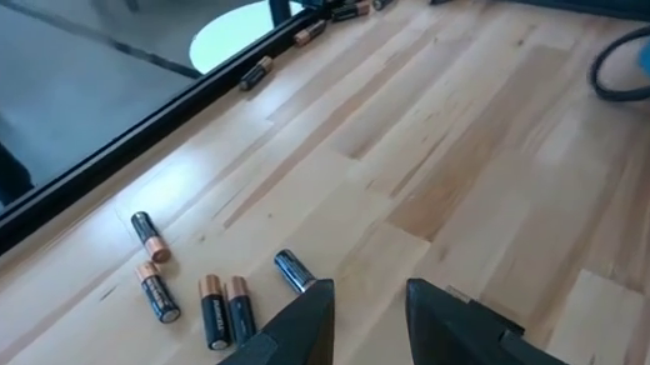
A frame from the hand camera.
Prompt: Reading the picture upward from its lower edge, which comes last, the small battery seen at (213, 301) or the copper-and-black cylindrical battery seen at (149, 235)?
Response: the copper-and-black cylindrical battery

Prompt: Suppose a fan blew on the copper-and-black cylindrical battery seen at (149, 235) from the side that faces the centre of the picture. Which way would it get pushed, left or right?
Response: left

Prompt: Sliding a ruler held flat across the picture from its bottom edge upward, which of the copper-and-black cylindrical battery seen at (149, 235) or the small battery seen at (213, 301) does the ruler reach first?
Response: the small battery

